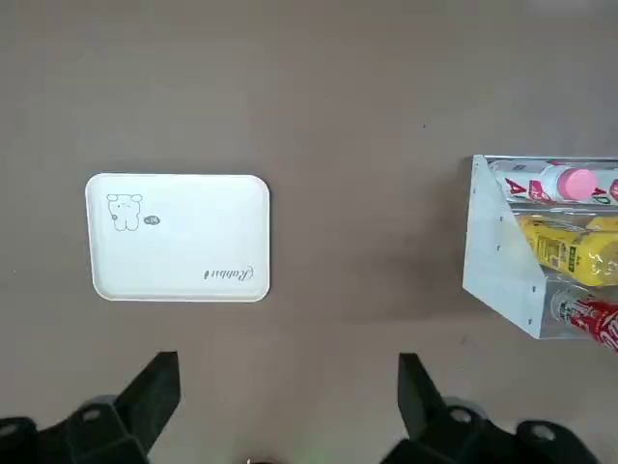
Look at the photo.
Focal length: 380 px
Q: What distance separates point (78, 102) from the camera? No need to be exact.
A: 24 inches
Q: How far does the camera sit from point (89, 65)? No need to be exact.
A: 23 inches
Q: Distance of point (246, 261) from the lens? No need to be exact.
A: 26 inches
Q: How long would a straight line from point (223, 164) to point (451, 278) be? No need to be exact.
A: 18 inches
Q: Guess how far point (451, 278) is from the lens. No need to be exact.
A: 27 inches
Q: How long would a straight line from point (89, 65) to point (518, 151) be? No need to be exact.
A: 29 inches
